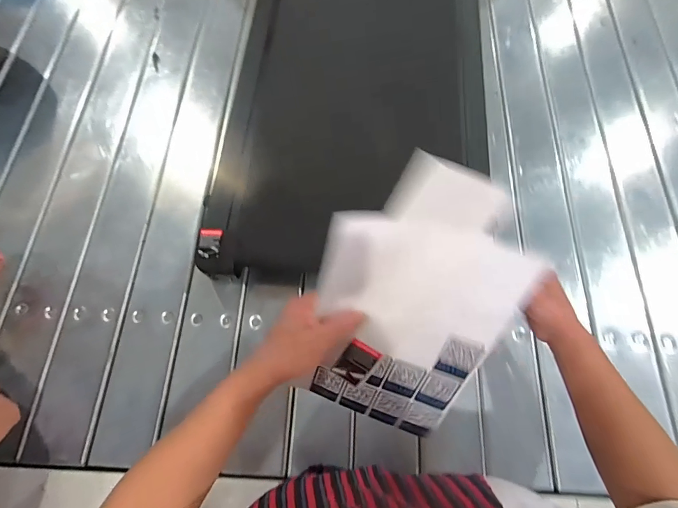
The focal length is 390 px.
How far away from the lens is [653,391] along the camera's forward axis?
0.644 m

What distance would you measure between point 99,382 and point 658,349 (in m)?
0.928

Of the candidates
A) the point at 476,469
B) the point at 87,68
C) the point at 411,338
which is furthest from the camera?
the point at 87,68

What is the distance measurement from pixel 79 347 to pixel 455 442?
62.7 centimetres

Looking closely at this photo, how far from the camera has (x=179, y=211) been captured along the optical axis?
2.462 feet

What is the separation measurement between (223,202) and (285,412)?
37.1 cm

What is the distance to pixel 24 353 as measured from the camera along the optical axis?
65.8 centimetres

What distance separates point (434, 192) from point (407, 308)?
13.1cm

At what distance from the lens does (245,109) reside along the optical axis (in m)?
0.750

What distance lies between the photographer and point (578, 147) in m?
0.817

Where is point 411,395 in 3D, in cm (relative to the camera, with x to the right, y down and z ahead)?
(7.9, 15.3, 41.8)

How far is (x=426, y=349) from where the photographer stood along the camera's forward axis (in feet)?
1.259

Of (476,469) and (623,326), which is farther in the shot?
(623,326)

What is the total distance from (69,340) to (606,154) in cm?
108.9

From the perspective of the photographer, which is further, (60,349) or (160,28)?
(160,28)

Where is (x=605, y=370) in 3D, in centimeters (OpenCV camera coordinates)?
(28.3, 12.4, 41.0)

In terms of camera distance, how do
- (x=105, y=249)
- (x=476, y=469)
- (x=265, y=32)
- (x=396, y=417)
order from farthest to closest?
(x=265, y=32), (x=105, y=249), (x=476, y=469), (x=396, y=417)

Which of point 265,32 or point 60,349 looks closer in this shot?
point 60,349

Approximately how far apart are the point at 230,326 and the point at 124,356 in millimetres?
176

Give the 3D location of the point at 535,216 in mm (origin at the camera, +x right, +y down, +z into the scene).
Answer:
(378, -72, 740)

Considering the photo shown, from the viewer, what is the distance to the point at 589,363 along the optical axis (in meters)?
0.415

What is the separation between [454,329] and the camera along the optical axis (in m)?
0.362

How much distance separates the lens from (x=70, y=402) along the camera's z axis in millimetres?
615
